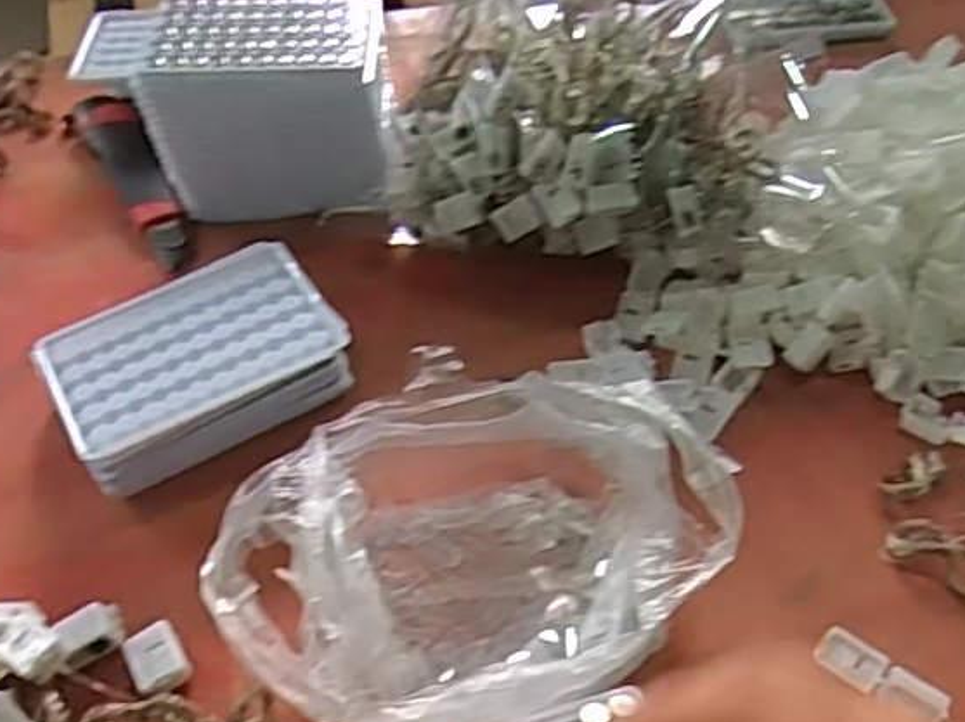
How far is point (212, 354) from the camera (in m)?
0.476
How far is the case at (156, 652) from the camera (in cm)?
41.7
